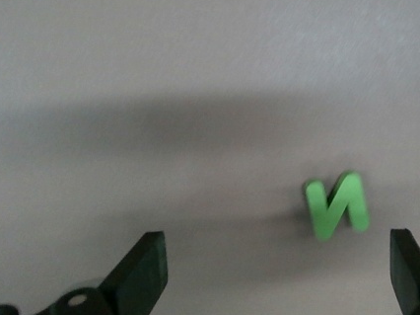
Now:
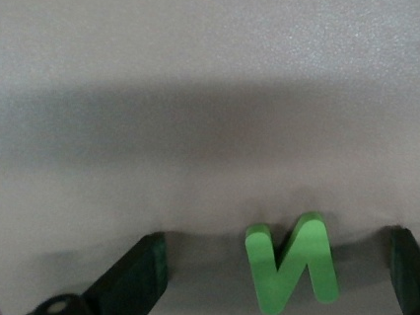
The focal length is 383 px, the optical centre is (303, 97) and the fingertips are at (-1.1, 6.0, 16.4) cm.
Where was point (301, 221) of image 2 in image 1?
[343, 176]
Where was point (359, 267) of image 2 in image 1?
[382, 207]
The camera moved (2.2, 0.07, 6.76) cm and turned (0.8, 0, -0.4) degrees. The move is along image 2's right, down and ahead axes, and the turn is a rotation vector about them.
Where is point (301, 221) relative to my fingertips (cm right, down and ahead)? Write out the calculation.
In image 1: (343, 176)
Lens distortion: small
With the camera's turn undone = (343, 176) rotated by (-0.8, 0, 0.4) degrees = (343, 182)
Disparity in x = 343 - 301 = 42 px
Pixels from centre = 343 - 303 = 40 px
Depth = (focal length · move right - pixels from centre · move ahead) / disparity = (383 · 2.2 - 40 · 6.76) / 42 = (842.6 - 270.4) / 42 = 572.2 / 42 = 13.6 cm
Right of the camera = (x - centre x) · depth / focal length = (301 - 303) · 13.6 / 383 = -0.1 cm
Down from the camera = (y - centre y) · depth / focal length = (221 - 97) · 13.6 / 383 = 4.4 cm
From the fingertips = (right, down, depth) - fingertips = (-0.1, 4.4, 13.6) - (-1.1, 6.0, 16.4) = (1.0, -1.6, -2.8) cm
Would closing now pinch that exact spot? no
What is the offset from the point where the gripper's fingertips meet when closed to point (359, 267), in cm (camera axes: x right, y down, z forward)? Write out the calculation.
In image 1: (382, 207)
Lens distortion: small
With the camera's turn undone = (382, 207) rotated by (-0.8, 0, 0.4) degrees = (382, 213)
Disparity in y = 213 - 267 = -54 px
Pixels from centre = 213 - 97 = 116 px
Depth = (focal length · move down - pixels from centre · move ahead) / disparity = (383 · 0.07 - 116 · 6.76) / (-54) = (26.81 - 784.16) / (-54) = -757.35 / (-54) = 14.0 cm
Right of the camera = (x - centre x) · depth / focal length = (359 - 303) · 14.0 / 383 = 2.0 cm
Down from the camera = (y - centre y) · depth / focal length = (267 - 97) · 14.0 / 383 = 6.2 cm
From the fingertips = (right, down, depth) - fingertips = (2.0, 6.2, 14.0) - (-1.1, 6.0, 16.4) = (3.1, 0.2, -2.4) cm
Would closing now pinch that exact spot? maybe
